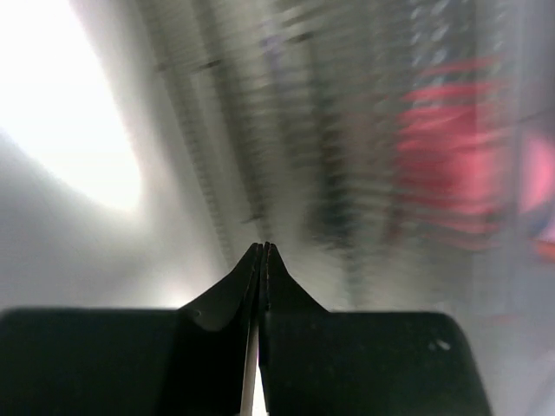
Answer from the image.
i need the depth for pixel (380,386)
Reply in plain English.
The camera is separated from pixel (380,386) by 3.0 centimeters.
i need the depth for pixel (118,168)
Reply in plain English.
The camera is separated from pixel (118,168) by 16.9 centimeters.
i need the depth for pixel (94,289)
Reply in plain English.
The camera is separated from pixel (94,289) by 17.3 centimeters.
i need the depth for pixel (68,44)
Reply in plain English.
The camera is separated from pixel (68,44) by 14.6 centimeters.
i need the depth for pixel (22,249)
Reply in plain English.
The camera is separated from pixel (22,249) by 15.0 centimeters.
